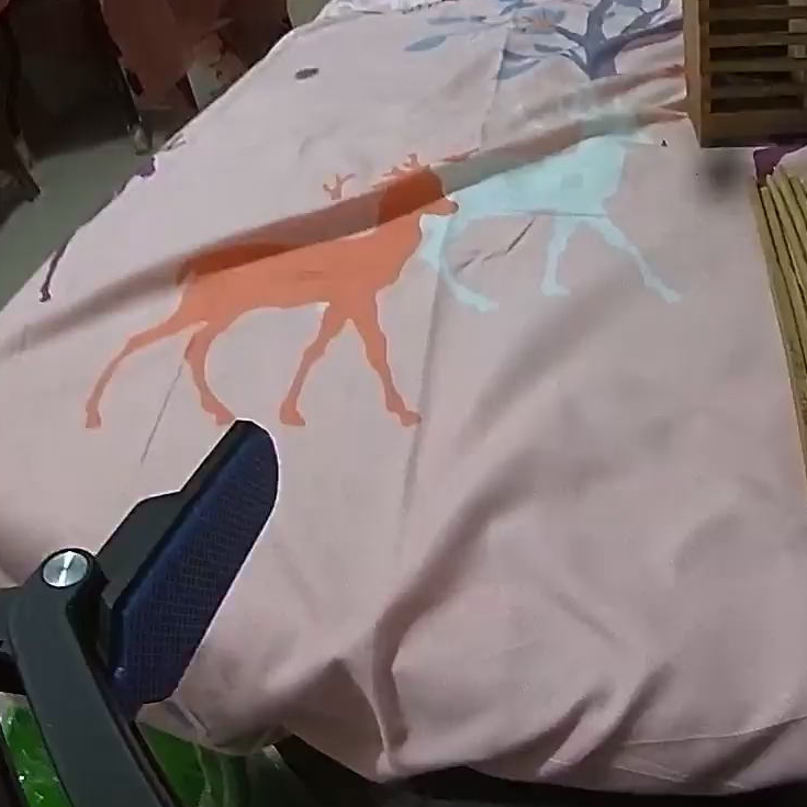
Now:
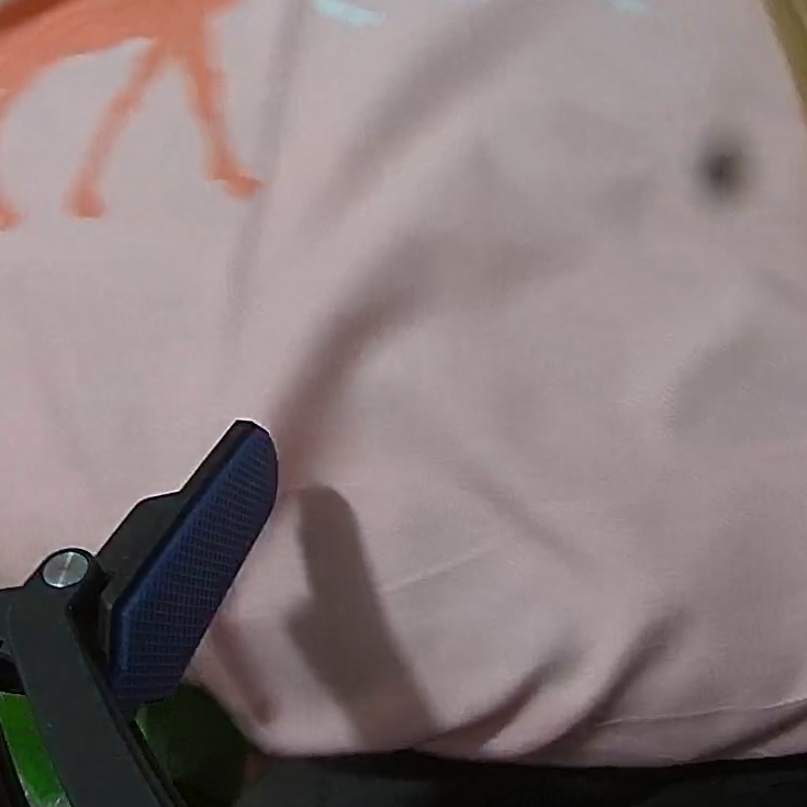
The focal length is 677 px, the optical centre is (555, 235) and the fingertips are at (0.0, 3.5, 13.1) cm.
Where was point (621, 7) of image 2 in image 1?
[666, 298]
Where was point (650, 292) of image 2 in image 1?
[670, 490]
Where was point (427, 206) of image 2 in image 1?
[532, 435]
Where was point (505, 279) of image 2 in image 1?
[580, 481]
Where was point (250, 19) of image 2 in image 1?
[404, 298]
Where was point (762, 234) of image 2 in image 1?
[747, 453]
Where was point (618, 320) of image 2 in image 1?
[649, 507]
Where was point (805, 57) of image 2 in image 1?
[792, 327]
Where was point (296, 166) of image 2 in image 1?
[444, 407]
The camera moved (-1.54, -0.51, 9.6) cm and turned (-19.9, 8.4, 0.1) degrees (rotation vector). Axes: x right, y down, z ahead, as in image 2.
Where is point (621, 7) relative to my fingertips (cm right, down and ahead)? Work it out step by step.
Match in image 1: (666, 298)
Lens distortion: small
Without the rotation = (666, 298) rotated by (19.9, -8.4, -0.1) degrees = (566, 59)
Disparity in x = 566 − 621 = -55 px
Pixels from centre = 566 − 555 = 11 px
Depth = (focal length × move right − pixels from centre × move ahead) ÷ disparity = (677 × (-1.54) − 11 × 9.6) ÷ (-55) = (-1042.58 − 105.6) ÷ (-55) = -1148.18 ÷ (-55) = 20.9 cm
Right of the camera ≈ 2.2 cm
Down from the camera ≈ -7.4 cm
From the fingertips = (right, down, depth) − fingertips = (2.2, -7.4, 20.9) − (0.0, 3.5, 13.1) = (2.2, -10.9, 7.8) cm
Between the fingers? no
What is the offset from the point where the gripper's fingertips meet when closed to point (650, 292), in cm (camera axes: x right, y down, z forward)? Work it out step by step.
Match in image 1: (670, 490)
Lens distortion: too large to triangulate
Depth ≈ 14.9 cm
Right of the camera = (x − centre x) × depth ÷ focal length = (650 − 555) × 14.9 ÷ 677 = 2.1 cm
Down from the camera = (y − centre y) × depth ÷ focal length = (292 − 235) × 14.9 ÷ 677 = 1.3 cm
From the fingertips = (right, down, depth) − fingertips = (2.1, 1.3, 14.9) − (0.0, 3.5, 13.1) = (2.1, -2.2, 1.8) cm
Between the fingers? no
